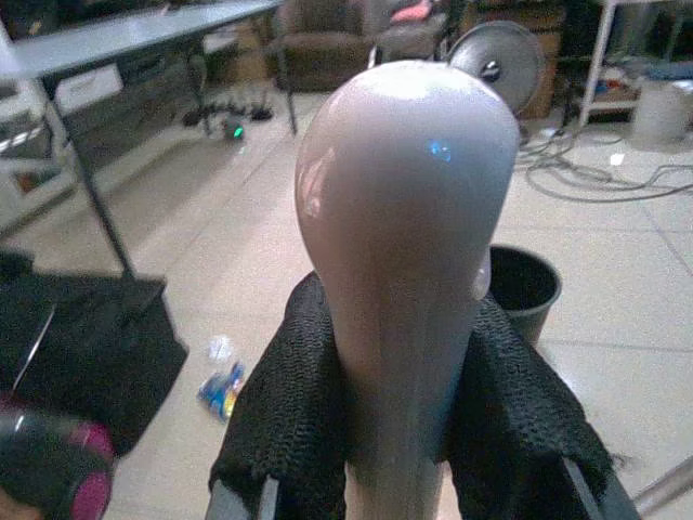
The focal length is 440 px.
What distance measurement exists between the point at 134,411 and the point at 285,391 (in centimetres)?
98.0

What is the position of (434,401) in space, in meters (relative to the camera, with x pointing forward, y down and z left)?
(0.064, 0.021, -0.012)

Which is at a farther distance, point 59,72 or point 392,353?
point 59,72

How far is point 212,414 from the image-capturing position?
934 mm

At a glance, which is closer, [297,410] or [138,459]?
[297,410]

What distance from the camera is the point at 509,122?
0.211 ft

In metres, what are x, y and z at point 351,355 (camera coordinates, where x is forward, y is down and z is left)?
(0.061, 0.013, 0.000)

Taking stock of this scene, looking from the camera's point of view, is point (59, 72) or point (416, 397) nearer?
point (416, 397)

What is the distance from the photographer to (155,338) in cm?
94.5

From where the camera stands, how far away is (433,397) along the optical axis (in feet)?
0.207

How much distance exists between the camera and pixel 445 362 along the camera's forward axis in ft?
0.197

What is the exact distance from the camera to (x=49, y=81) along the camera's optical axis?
96.5cm

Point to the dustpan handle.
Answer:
(406, 249)

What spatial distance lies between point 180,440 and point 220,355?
220 mm

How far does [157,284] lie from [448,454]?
992 mm

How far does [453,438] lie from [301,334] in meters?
0.032

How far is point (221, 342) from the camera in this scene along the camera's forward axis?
1.097 metres

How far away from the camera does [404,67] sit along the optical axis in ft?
0.211
